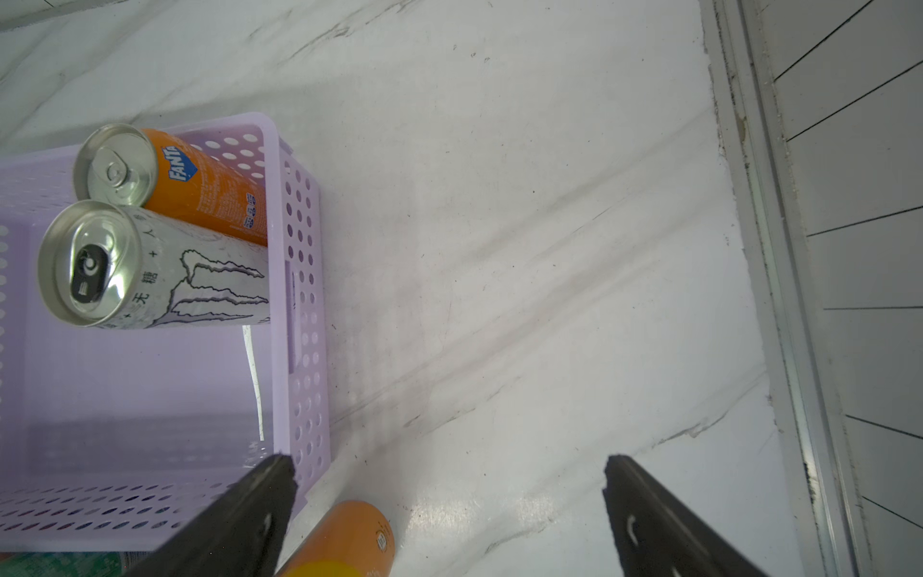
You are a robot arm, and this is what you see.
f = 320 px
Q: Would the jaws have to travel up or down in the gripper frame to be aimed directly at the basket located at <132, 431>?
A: In the gripper's frame, the vertical direction toward the basket located at <132, 431> is down.
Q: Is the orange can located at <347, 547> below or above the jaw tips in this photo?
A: The orange can located at <347, 547> appears below the jaw tips in the photo.
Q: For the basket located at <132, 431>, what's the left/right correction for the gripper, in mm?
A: I'd say 293 mm to the left.
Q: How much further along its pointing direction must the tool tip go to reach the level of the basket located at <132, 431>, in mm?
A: 145 mm forward.
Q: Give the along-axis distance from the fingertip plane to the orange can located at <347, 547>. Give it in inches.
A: 2.1 in from the fingertips.
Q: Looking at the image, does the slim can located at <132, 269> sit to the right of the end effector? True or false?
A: False
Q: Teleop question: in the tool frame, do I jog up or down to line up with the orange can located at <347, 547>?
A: You'd move down.
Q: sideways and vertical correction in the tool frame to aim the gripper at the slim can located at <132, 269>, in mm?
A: Move 143 mm to the left and 30 mm up.
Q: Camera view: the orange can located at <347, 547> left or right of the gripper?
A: For the orange can located at <347, 547>, it's left.
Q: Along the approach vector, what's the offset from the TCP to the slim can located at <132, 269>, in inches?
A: That'd be 2.7 in.
